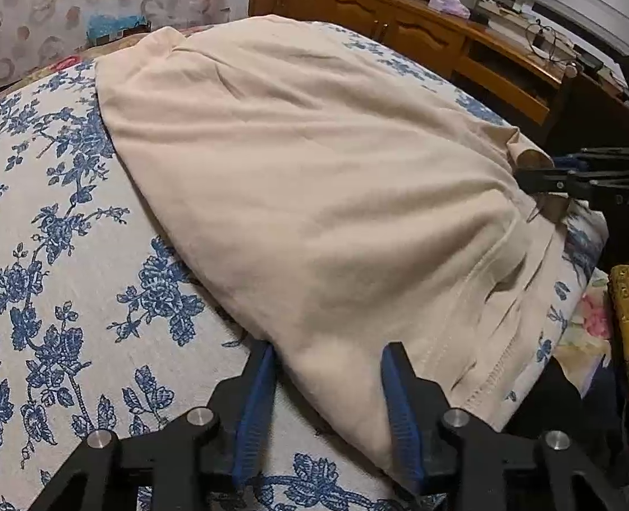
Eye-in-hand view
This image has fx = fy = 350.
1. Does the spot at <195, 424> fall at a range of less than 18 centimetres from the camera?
yes
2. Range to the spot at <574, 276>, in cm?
That's 19 centimetres.
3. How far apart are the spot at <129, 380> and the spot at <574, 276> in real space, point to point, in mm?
roughly 263 millimetres
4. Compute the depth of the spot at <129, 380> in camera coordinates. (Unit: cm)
The depth is 11 centimetres.
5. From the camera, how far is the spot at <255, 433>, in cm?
I'd say 8 centimetres.
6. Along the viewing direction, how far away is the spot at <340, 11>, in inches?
Approximately 54 inches.
